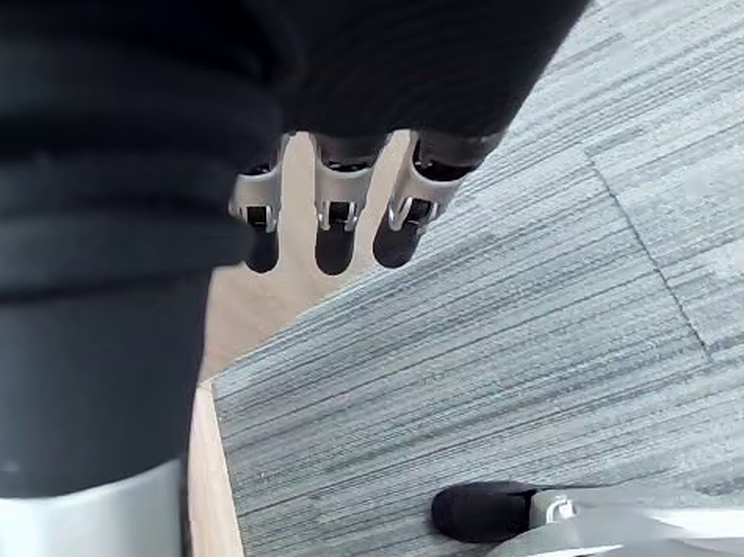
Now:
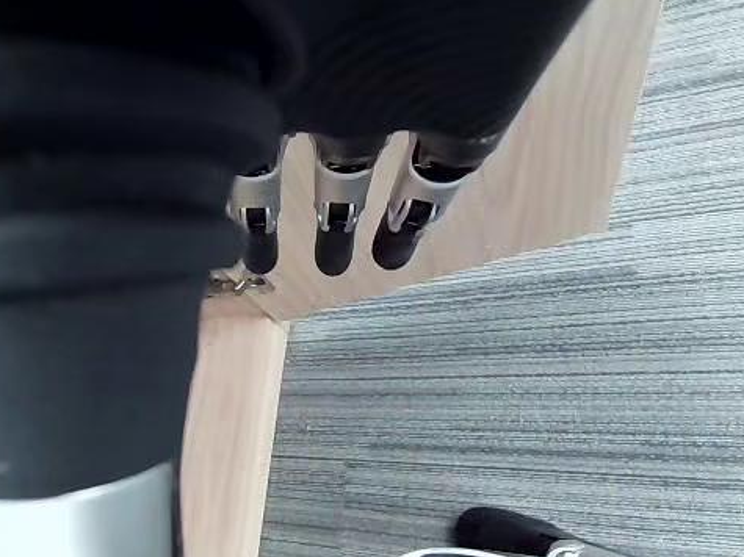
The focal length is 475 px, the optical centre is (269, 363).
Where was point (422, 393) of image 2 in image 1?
[355, 403]
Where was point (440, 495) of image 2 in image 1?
[406, 492]
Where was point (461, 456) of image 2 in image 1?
[411, 449]
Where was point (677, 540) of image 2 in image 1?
[622, 455]
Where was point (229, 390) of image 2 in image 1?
hidden
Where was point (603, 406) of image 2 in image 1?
[513, 358]
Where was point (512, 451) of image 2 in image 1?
[453, 427]
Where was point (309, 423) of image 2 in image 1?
[262, 470]
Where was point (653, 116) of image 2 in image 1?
hidden
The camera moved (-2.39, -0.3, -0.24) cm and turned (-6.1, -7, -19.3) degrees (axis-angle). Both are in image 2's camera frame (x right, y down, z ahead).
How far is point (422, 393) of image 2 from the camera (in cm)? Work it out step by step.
In image 1: (355, 403)
Lens distortion: small
Without the rotation = (355, 403) rotated by (6.1, 7, 19.3) degrees = (405, 390)
Shift in x = 405 - 422 = -17 px
Pixels from centre = 405 - 269 = 136 px
Depth = (focal length × move right - pixels from centre × move ahead) / shift = (475 × (-2.39) - 136 × (-0.24)) / (-17) = (-1135.25 - (-32.64)) / (-17) = -1102.61 / (-17) = 64.9 cm
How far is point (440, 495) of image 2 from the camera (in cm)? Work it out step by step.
In image 1: (406, 492)
Lens distortion: small
Without the rotation = (406, 492) rotated by (6.1, 7, 19.3) degrees = (422, 491)
Shift in x = 422 - 440 = -18 px
Pixels from centre = 422 - 269 = 153 px
Depth = (focal length × move right - pixels from centre × move ahead) / shift = (475 × (-2.39) - 153 × (-0.24)) / (-18) = (-1135.25 - (-36.72)) / (-18) = -1098.53 / (-18) = 61.0 cm
